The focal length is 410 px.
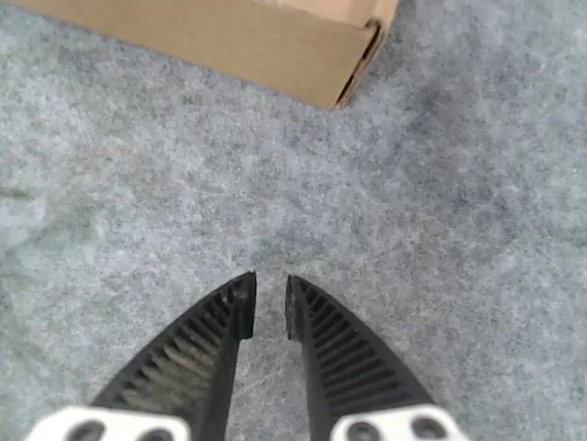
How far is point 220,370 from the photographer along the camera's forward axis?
0.092m

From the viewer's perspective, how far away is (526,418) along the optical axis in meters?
0.157

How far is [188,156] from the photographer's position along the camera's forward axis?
0.531 ft

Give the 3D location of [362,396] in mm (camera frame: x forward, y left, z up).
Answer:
(86, -13, -36)

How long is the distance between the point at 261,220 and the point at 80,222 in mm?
68

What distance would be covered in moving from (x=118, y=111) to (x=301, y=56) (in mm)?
77

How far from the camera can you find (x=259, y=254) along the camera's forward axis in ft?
0.530

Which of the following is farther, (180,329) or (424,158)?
(424,158)

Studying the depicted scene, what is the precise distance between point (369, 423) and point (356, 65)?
4.04 inches

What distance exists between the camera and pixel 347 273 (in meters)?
0.162

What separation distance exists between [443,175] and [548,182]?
0.144ft

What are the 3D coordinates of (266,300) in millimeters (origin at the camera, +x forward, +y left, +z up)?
(160, 14, -31)

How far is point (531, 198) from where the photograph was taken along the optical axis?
6.73 inches

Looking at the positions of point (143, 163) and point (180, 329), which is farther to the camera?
point (143, 163)

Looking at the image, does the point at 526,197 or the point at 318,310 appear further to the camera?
the point at 526,197

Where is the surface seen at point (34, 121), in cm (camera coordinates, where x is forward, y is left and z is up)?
(15.7, 10.1, 3.8)

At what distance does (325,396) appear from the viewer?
0.086 m

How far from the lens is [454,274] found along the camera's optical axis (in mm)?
164

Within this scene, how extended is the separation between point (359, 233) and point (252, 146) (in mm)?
55

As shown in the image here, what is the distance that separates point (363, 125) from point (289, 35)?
0.055 meters

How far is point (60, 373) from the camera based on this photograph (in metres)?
0.147
